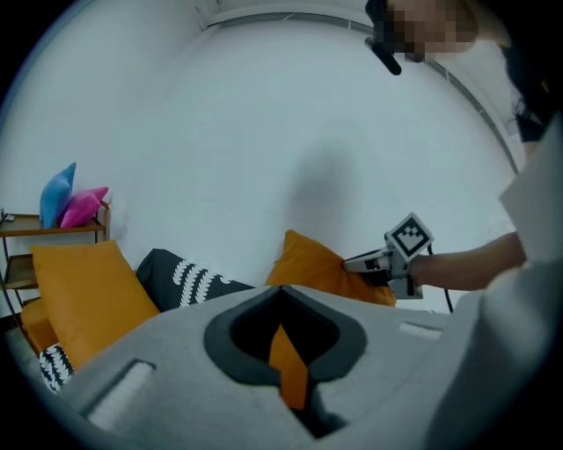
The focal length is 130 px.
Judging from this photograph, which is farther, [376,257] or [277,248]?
[277,248]

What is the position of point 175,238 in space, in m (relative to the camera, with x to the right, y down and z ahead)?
(-0.485, 0.070, 0.508)

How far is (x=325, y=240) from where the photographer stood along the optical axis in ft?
1.496

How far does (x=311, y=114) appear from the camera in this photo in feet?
1.465

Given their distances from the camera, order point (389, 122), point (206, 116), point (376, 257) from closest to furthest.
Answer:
point (376, 257) → point (389, 122) → point (206, 116)

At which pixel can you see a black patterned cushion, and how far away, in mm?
(180, 276), 436 mm

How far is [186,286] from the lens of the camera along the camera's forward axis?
42.4 centimetres

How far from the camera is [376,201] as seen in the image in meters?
0.436

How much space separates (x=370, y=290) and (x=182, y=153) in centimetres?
86.6

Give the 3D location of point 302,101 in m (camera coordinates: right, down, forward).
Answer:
(0.086, -0.524, 0.447)

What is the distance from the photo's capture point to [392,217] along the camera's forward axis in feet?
1.411

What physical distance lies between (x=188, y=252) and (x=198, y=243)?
0.235 feet

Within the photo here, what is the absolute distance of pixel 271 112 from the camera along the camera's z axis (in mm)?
459

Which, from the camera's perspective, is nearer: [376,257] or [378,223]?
[376,257]

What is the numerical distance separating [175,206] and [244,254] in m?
0.391

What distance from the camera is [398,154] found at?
419 millimetres

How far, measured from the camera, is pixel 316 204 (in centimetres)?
45.6

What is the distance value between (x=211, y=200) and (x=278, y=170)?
28.8 cm
